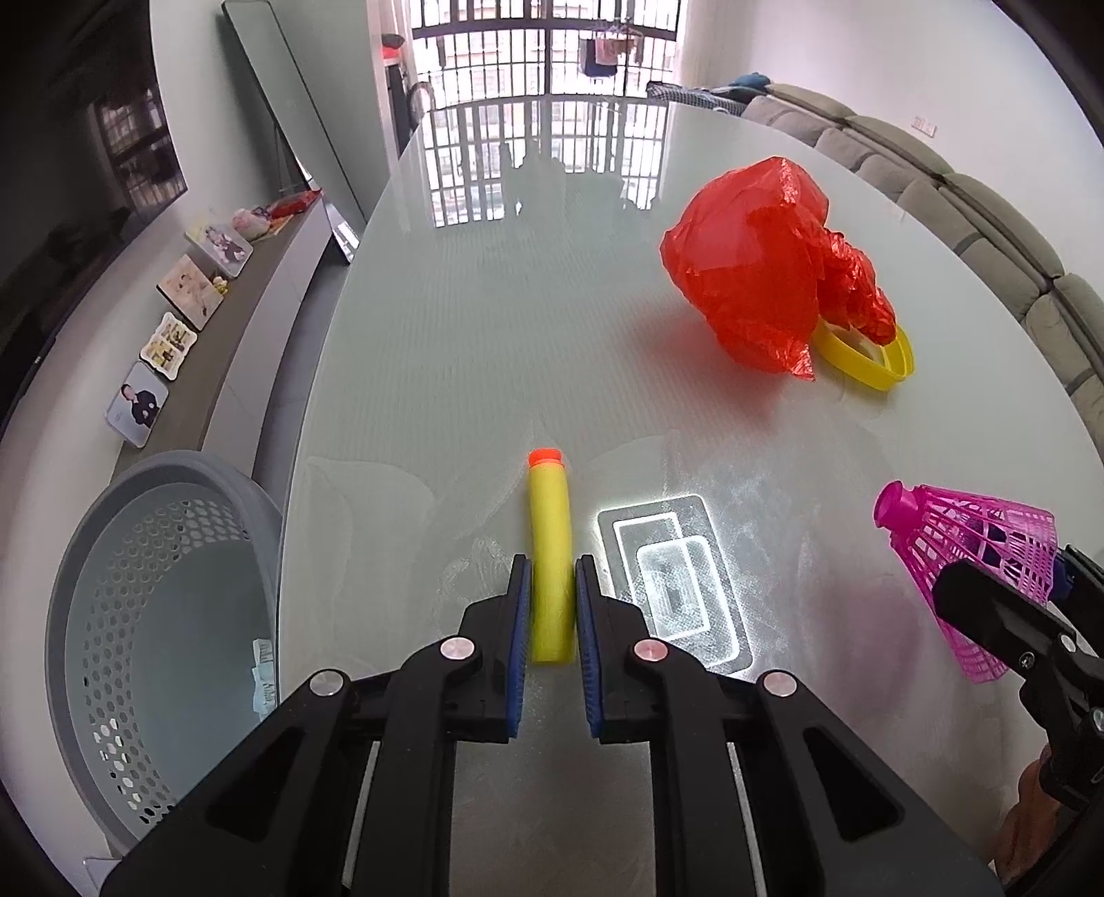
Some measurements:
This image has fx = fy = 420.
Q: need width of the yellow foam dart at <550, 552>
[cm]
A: 1.2
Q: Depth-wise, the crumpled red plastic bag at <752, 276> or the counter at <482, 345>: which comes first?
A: crumpled red plastic bag
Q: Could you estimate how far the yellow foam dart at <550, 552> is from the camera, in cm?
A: 12.4
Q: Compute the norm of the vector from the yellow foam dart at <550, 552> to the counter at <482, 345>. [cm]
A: 11.0
